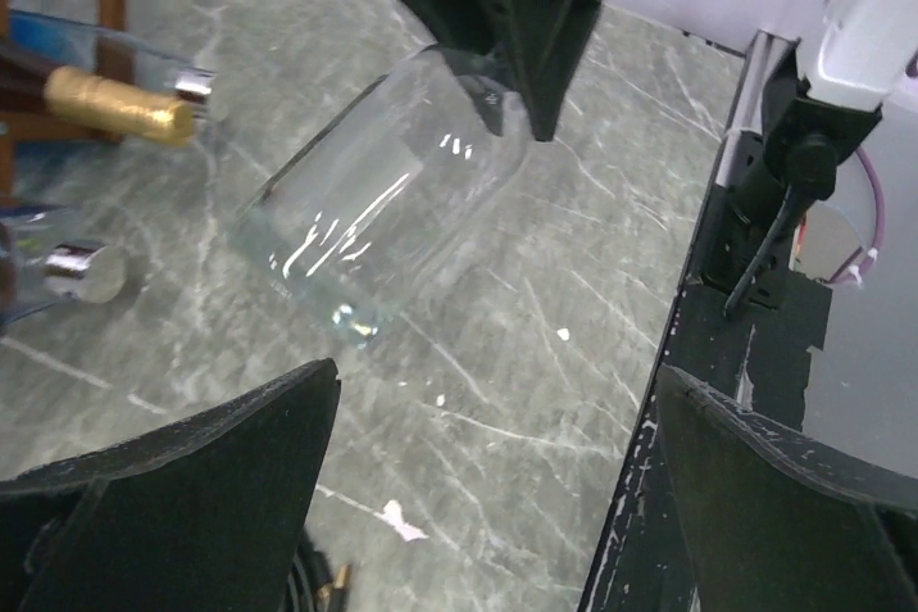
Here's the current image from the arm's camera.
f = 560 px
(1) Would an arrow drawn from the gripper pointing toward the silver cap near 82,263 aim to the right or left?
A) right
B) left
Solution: B
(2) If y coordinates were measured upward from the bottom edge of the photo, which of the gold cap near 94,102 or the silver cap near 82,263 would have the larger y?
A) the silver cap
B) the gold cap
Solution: B
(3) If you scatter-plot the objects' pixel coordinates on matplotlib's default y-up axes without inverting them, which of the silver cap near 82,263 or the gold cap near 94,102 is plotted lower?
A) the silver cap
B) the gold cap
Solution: B
